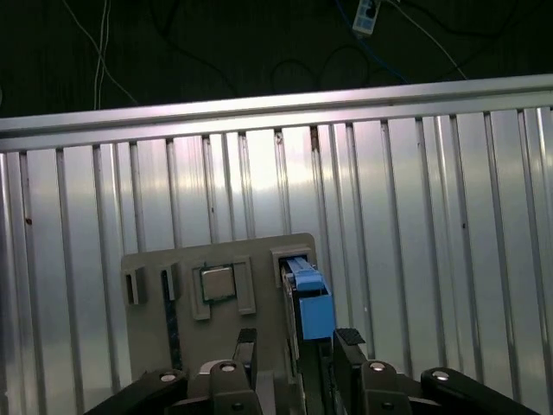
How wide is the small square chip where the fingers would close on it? 3.2 centimetres
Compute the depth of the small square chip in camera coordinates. 35.5 centimetres
